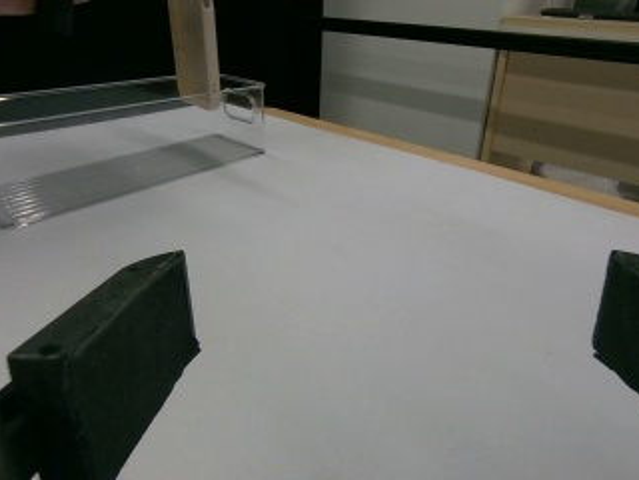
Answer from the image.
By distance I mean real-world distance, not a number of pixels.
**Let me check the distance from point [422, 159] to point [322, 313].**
about 28.8 centimeters

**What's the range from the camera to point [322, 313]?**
about 24.6 centimeters

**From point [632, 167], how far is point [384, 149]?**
about 111.4 centimeters

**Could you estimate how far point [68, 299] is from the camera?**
about 26.0 centimeters

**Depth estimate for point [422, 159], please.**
about 47.6 centimeters

